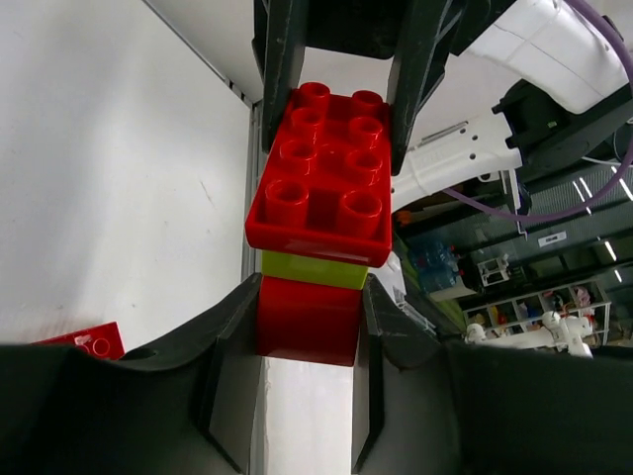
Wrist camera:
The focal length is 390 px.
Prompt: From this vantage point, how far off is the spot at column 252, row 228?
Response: 0.094 m.

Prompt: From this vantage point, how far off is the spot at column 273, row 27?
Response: 0.110 m.

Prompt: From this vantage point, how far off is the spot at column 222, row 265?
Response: 0.465 m.

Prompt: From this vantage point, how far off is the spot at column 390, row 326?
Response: 0.094 m.

